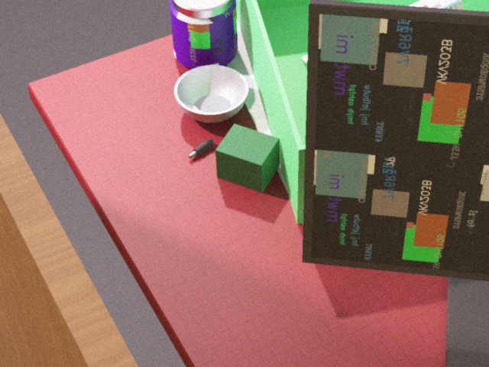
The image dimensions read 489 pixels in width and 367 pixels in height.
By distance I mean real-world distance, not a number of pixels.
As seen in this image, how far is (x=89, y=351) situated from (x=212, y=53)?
0.945 m

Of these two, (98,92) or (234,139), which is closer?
(234,139)

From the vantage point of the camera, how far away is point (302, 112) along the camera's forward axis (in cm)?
138.3

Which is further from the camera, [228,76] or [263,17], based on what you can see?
[263,17]

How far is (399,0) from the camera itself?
1.537 metres

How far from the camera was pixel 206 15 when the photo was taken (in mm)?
1377

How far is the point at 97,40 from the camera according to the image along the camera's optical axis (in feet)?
8.329

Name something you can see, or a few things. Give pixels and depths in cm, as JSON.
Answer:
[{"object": "plug", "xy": [201, 147], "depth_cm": 133.4}]

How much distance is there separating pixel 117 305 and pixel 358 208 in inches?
41.17

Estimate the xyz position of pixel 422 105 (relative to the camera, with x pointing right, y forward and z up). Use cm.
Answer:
(15.2, 93.6, 6.7)

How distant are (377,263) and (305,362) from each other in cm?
13.0

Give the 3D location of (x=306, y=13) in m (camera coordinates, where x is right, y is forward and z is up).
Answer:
(0.087, 1.521, 0.236)

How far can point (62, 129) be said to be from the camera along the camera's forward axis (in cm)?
137.5

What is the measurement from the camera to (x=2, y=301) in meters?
0.846

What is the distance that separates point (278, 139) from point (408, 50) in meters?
0.407

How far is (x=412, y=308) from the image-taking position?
46.16 inches

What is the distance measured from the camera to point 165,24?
8.438 ft

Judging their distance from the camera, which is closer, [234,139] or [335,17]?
[335,17]
